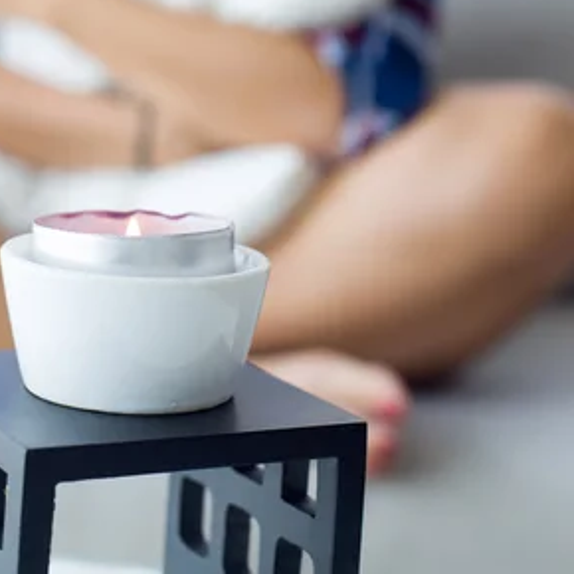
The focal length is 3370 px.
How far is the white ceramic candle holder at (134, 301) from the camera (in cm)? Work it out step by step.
Endpoints: (1, 276), (268, 276)
Physical size ≈ 5.2 cm
Size in the image = 268 − 1 = 267 px
Depth = focal length × physical size / size in the image = 3370 × 5.2 / 267 = 65.6 cm
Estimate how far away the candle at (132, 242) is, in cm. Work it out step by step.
Endpoints: (31, 238), (235, 242)
Physical size ≈ 4.0 cm
Size in the image = √((235 − 31)² + (242 − 238)²) = 204 px
Depth = focal length × physical size / size in the image = 3370 × 4.0 / 204 = 66.1 cm
